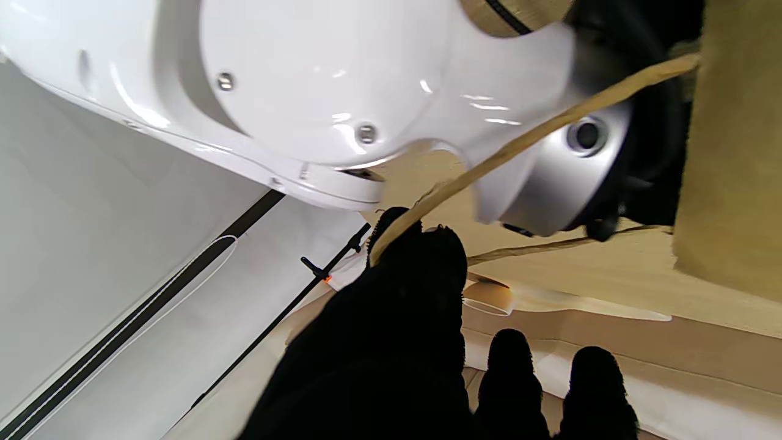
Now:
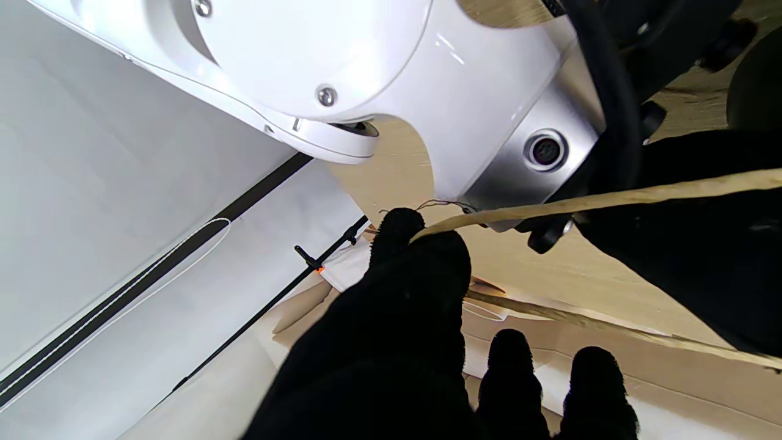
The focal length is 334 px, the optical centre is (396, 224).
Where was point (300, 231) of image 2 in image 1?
[304, 243]
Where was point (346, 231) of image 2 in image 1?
[349, 240]
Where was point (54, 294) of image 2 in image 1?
[72, 319]
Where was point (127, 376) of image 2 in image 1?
[147, 395]
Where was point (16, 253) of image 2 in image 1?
[35, 283]
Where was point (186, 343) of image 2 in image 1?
[201, 360]
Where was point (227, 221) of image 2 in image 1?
[233, 238]
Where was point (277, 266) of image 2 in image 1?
[283, 276]
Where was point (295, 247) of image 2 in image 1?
[302, 258]
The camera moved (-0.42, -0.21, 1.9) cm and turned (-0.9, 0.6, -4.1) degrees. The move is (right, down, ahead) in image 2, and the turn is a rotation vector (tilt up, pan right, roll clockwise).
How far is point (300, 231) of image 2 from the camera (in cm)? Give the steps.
Match in image 1: (304, 243)
Lens distortion: small
Without the rotation = (304, 243) rotated by (0.9, -0.6, 4.1) degrees = (299, 231)
Parallax in x = 299 - 300 = -1 px, too small to triangulate
Depth ~ 104.0 cm
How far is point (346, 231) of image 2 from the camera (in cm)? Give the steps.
Match in image 1: (349, 240)
Lens distortion: small
Without the rotation = (349, 240) rotated by (0.9, -0.6, 4.1) degrees = (345, 231)
Parallax in x = 345 - 346 = -1 px, too small to triangulate
Depth ~ 112.9 cm
